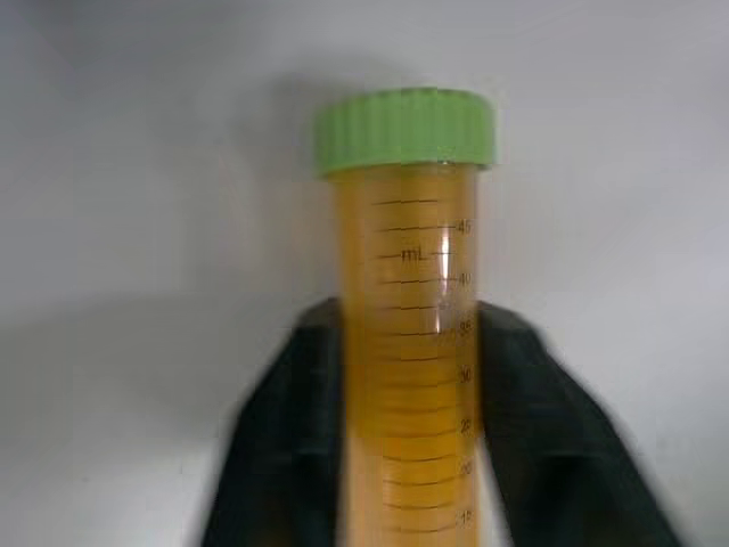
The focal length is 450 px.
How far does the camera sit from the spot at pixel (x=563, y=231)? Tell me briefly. The spot at pixel (x=563, y=231) sits about 101 millimetres away.
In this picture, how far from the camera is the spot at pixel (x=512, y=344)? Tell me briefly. Around 82 millimetres.
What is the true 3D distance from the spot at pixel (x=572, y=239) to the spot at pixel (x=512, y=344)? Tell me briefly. Straight line: 35 millimetres.
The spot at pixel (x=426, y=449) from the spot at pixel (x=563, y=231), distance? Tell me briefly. Roughly 56 millimetres in a straight line.
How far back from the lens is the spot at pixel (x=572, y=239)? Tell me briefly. Around 102 millimetres.
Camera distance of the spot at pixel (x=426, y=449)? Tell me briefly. It's about 88 millimetres away.
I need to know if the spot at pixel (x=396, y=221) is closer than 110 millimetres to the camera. yes
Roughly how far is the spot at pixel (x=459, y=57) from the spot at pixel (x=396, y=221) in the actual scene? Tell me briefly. roughly 41 millimetres
